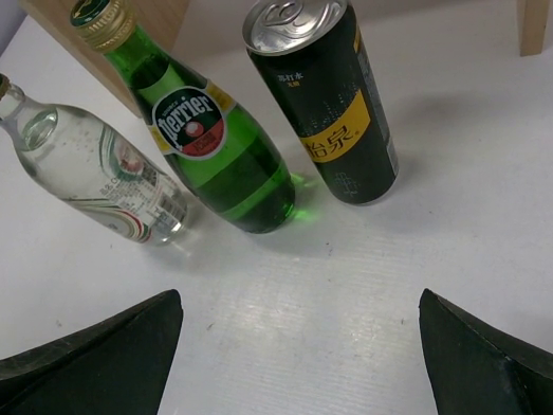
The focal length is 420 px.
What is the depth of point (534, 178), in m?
0.280
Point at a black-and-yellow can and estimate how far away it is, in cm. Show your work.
Position in the image: (330, 106)
Edge pixels: (283, 110), (375, 83)
Span in the image = sqrt((375 - 283)^2 + (110 - 83)^2) = 96 px
Actual span: about 5.4 cm
Depth = focal length * actual span / span in the image = 420 * 5.4 / 96 = 23.6 cm
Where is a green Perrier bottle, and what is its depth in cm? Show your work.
Position in the image: (220, 148)
Edge pixels: (151, 133), (215, 85)
Span in the image = sqrt((215 - 151)^2 + (133 - 85)^2) = 80 px
Actual span: about 4.7 cm
Depth = focal length * actual span / span in the image = 420 * 4.7 / 80 = 24.7 cm
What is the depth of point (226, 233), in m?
0.353
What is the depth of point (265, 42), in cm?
20.1
